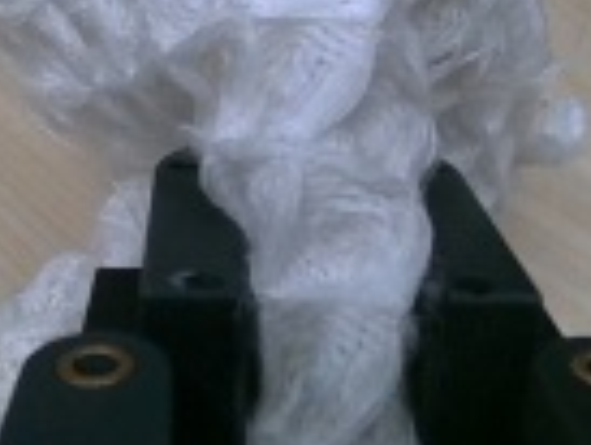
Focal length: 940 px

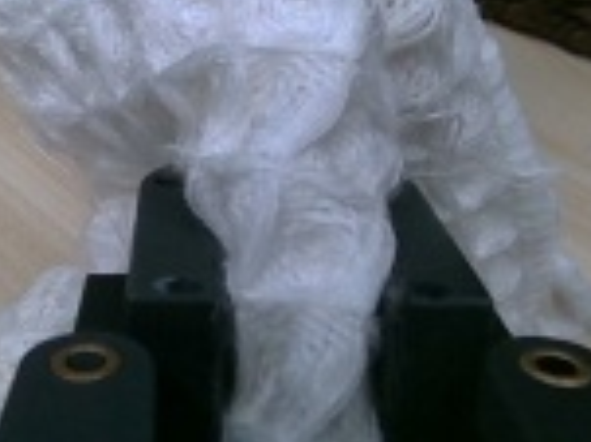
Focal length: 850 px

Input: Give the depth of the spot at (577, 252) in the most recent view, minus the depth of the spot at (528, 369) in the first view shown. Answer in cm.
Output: 10.5 centimetres.
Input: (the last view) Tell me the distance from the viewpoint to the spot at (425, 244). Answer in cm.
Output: 8.6 centimetres.
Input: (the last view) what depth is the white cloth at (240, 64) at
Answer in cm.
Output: 8.4 centimetres.
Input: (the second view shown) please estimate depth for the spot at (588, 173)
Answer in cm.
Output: 19.4 centimetres.
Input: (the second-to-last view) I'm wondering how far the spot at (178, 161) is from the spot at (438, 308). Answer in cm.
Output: 3.2 centimetres.
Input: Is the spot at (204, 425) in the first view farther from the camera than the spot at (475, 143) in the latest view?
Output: Nope.
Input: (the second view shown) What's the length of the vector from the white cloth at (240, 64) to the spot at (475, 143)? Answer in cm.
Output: 4.0 centimetres.
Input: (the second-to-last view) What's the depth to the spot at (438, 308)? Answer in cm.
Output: 7.8 centimetres.
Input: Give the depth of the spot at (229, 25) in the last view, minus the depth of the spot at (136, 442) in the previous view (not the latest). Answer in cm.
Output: 2.3 centimetres.
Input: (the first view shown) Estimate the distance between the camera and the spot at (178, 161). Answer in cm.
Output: 9.6 centimetres.
